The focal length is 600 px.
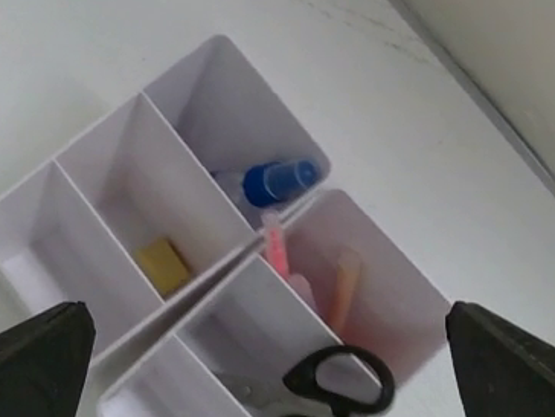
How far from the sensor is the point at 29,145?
0.395 meters

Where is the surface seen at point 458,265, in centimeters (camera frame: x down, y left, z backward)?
(4.4, -14.0, -45.8)

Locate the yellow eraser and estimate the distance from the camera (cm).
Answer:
[163, 261], 37.9 cm

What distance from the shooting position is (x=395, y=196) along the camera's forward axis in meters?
0.468

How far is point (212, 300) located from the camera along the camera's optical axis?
29.4cm

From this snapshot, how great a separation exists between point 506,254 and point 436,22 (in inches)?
9.26

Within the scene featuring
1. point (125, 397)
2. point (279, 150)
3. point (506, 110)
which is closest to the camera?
point (279, 150)

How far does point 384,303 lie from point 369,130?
8.36 inches

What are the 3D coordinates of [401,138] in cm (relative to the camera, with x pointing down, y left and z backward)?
(-5.7, -10.2, -49.3)

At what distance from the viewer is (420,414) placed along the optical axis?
1.302ft

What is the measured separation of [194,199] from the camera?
31.9 centimetres

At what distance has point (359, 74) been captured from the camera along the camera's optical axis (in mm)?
509

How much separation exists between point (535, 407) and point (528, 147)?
19.57 inches

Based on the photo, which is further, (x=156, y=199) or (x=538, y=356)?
(x=156, y=199)

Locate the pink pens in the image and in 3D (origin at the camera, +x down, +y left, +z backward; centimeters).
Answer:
(276,248), at (1.9, 0.0, -28.7)

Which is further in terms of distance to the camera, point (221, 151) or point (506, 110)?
point (506, 110)

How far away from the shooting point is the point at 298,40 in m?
0.504

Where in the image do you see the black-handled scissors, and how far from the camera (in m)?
(336, 416), 0.267 m

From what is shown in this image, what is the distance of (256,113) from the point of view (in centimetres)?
31.6

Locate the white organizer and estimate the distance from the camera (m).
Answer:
(220, 101), 0.332 m

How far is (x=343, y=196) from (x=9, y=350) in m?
0.204

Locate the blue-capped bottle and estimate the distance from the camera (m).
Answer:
[281,184], 0.300 m
